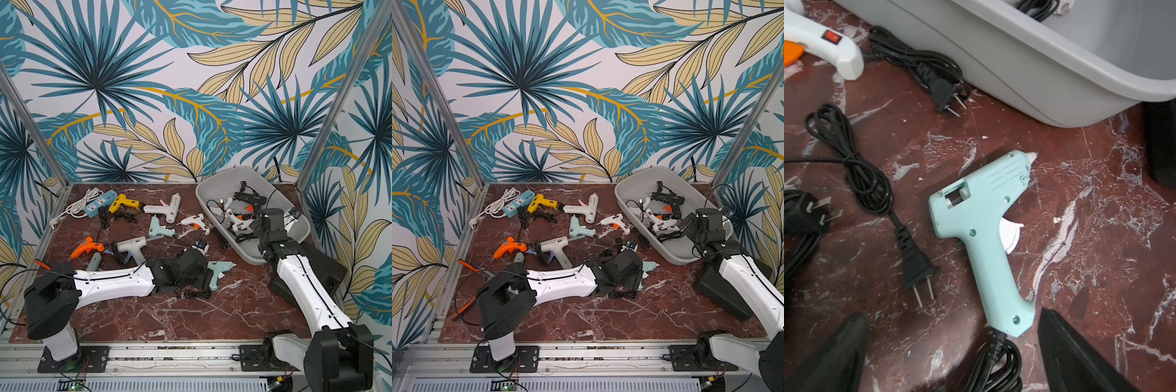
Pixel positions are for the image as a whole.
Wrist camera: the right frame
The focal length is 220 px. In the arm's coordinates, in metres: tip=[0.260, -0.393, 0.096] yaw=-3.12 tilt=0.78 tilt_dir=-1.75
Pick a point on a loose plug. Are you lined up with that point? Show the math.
Loose plug: at (917, 271)
Where the gripper would land if lowered straight down: (932, 295)
Error right in the picture ≈ -0.014 m
Error up in the picture ≈ 0.017 m
Picture right, in the arm's axes = (cos(yaw), sin(yaw)) = (cos(-3.12), sin(-3.12)) = (-1.000, -0.022)
Picture up, in the arm's axes = (-sin(yaw), cos(yaw)) = (0.022, -1.000)
Move = error right · picture right + error up · picture up = -0.014 · (-1.000, -0.022) + 0.017 · (0.022, -1.000) = (0.014, -0.017) m
Target = tip + move = (0.260, -0.393) + (0.014, -0.017) = (0.274, -0.410) m
Length of the move = √(0.014² + (-0.017)²) = 0.022 m
Lined up (within 0.02 m)? 0.022 ≥ 0.02, so no
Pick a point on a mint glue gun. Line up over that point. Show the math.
Mint glue gun: at (979, 217)
Where the gripper would land if lowered straight down: (932, 295)
Error right in the picture ≈ 0.032 m
Error up in the picture ≈ 0.054 m
Picture right, in the arm's axes = (cos(yaw), sin(yaw)) = (cos(-3.12), sin(-3.12)) = (-1.000, -0.022)
Picture up, in the arm's axes = (-sin(yaw), cos(yaw)) = (0.022, -1.000)
Move = error right · picture right + error up · picture up = 0.032 · (-1.000, -0.022) + 0.054 · (0.022, -1.000) = (-0.031, -0.055) m
Target = tip + move = (0.260, -0.393) + (-0.031, -0.055) = (0.229, -0.448) m
Length of the move = √((-0.031)² + (-0.055)²) = 0.063 m
Lined up to begin with (within 0.02 m)? 0.063 ≥ 0.02, so no
